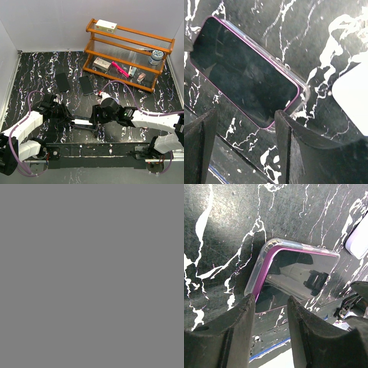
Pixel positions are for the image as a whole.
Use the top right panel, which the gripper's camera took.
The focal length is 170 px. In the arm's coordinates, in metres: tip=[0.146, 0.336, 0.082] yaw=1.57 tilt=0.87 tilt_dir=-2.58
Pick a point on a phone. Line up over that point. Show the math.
Phone: at (244, 80)
Spot straight below the gripper: (269, 102)
Offset right in the image ≈ -0.030 m
Offset up in the image ≈ 0.024 m
Image right, in the arm's axes = (cos(yaw), sin(yaw)) = (cos(1.57), sin(1.57)) = (0.001, 1.000)
Image up, in the arm's axes = (-sin(yaw), cos(yaw)) = (-1.000, 0.001)
Move = offset right × image right + offset up × image up = -0.030 × (0.001, 1.000) + 0.024 × (-1.000, 0.001) = (-0.024, -0.030) m
Target = tip + move = (0.146, 0.336) + (-0.024, -0.030) = (0.122, 0.306) m
Length of the move = √((-0.024)² + (-0.030)²) = 0.038 m
Already lined up (within 0.02 m)? 0.038 ≥ 0.02, so no
